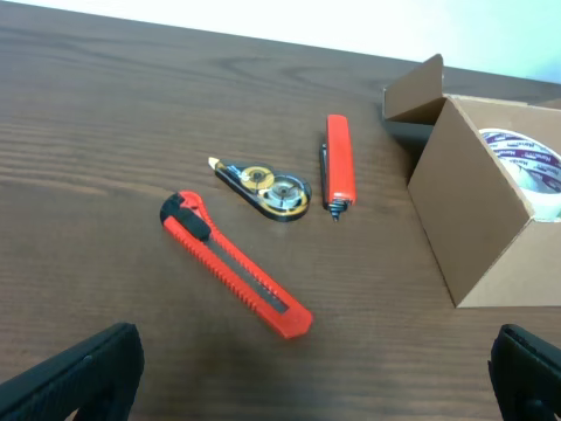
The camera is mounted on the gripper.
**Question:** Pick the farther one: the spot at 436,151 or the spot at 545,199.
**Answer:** spot at 436,151

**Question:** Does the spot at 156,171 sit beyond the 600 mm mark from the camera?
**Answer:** no

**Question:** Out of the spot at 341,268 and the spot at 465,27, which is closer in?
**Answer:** spot at 341,268

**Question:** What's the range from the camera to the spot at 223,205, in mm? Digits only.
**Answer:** 318

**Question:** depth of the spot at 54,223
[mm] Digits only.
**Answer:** 285

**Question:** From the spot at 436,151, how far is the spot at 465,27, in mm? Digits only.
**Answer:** 383

